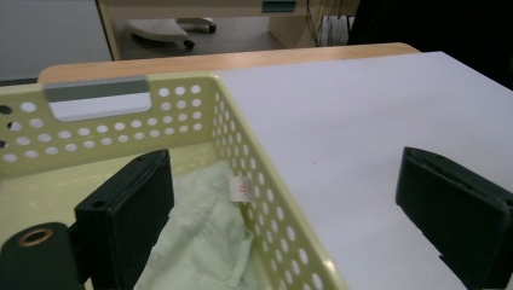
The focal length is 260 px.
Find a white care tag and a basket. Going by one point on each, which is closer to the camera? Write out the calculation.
White care tag: pixel (241, 192), depth ≈ 21.4 cm
Basket: pixel (61, 155), depth ≈ 24.4 cm
Compare the depths: 21.4 < 24.4
Answer: white care tag
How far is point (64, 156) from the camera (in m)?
0.246
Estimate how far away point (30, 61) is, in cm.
113.3
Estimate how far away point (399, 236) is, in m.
0.249
